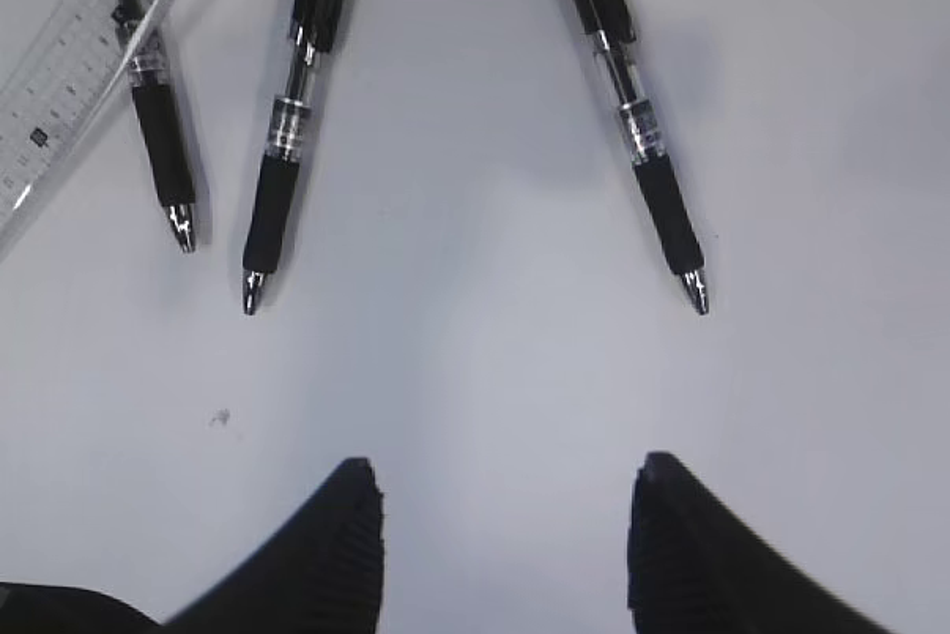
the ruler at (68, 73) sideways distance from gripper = 0.135 m to the left
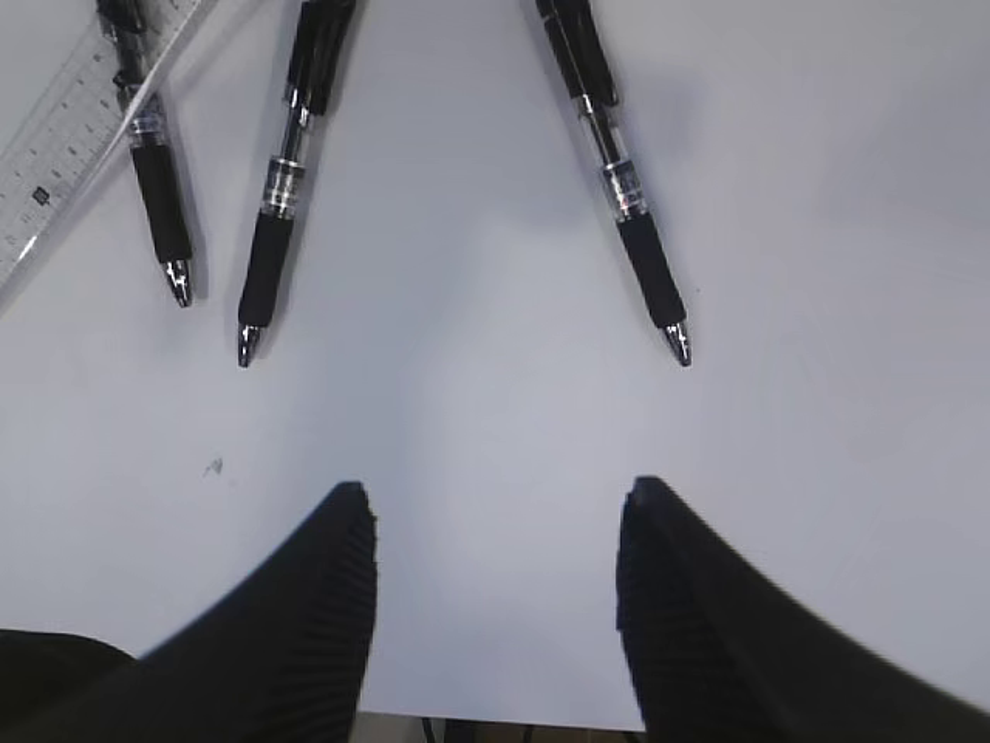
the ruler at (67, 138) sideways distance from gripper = 0.137 m to the left
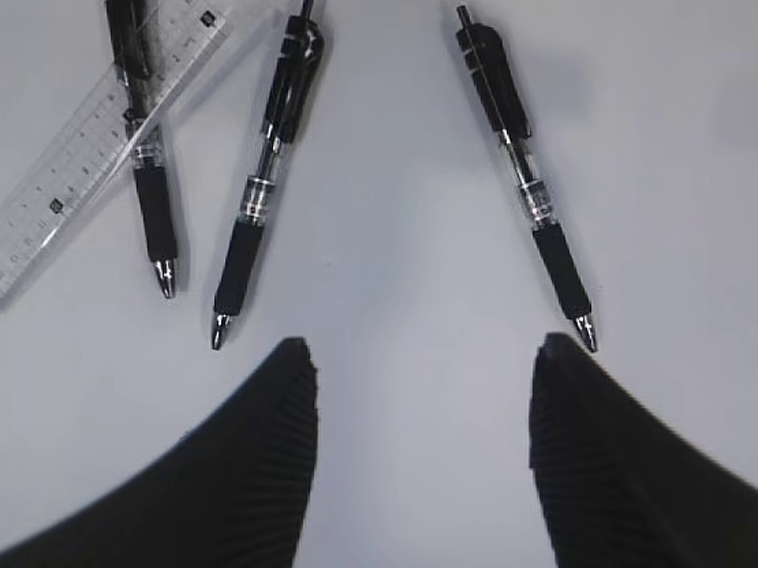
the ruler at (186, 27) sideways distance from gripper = 0.087 m to the left
